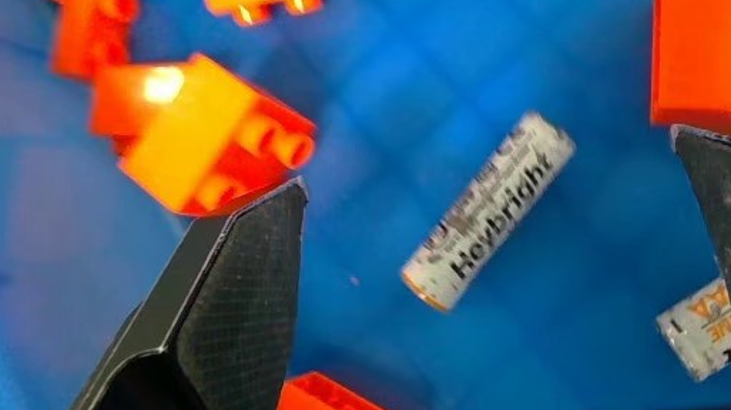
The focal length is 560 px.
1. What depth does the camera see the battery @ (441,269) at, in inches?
roughly 4.9 inches
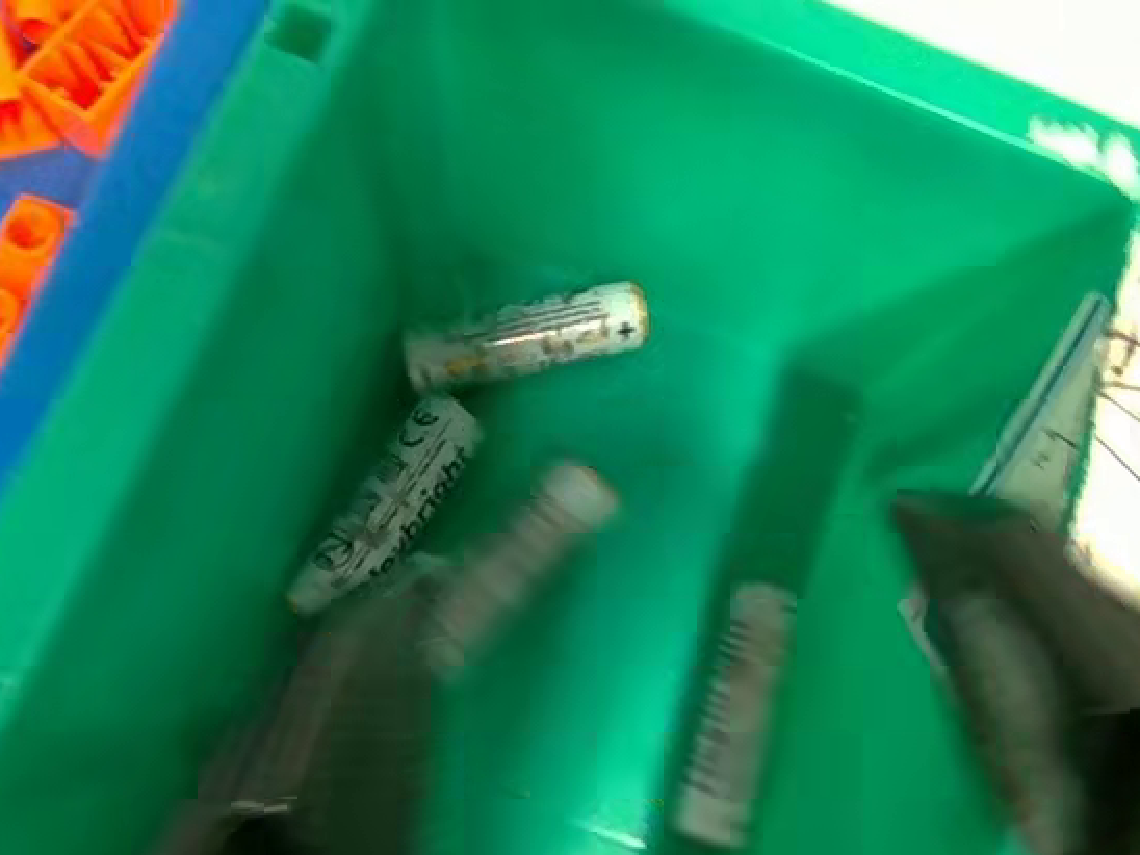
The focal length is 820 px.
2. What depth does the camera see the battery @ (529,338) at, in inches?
roughly 6.9 inches
